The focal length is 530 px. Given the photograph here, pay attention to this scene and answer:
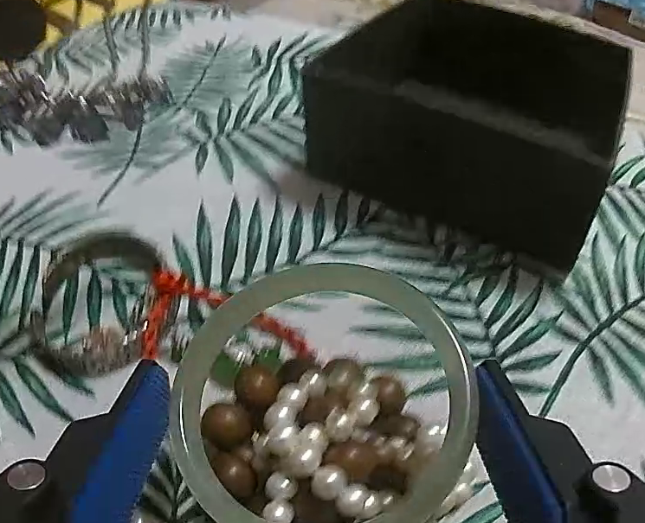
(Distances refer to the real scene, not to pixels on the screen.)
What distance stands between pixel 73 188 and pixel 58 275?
0.059m

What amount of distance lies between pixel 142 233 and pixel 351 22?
98.1cm

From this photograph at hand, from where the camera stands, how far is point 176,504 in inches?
5.64

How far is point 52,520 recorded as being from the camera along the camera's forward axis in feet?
0.220

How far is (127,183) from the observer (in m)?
0.247

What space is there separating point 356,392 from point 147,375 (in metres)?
0.056

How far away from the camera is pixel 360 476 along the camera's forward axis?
12.5 cm

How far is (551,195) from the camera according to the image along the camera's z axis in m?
0.181

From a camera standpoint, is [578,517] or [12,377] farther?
[12,377]

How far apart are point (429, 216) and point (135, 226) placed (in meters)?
0.128

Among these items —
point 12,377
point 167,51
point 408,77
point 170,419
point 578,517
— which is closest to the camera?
point 578,517

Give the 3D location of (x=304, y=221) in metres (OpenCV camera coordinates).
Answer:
(-0.008, -0.017, 0.226)

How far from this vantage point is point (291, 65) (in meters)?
0.329

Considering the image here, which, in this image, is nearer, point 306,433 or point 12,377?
point 306,433

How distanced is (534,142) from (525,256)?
0.054m

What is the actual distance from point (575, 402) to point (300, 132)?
187mm

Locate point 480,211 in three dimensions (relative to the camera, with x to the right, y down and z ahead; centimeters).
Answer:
(6.3, -2.0, 20.4)

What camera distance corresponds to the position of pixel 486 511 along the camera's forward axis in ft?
0.461

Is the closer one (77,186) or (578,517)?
(578,517)

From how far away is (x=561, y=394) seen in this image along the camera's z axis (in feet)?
0.543

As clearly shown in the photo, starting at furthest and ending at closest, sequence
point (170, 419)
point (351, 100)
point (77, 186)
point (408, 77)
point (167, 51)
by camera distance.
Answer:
point (167, 51)
point (408, 77)
point (77, 186)
point (351, 100)
point (170, 419)

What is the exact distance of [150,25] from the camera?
1.288ft

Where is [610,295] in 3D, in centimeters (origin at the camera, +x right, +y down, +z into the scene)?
(11.7, 1.5, 19.4)
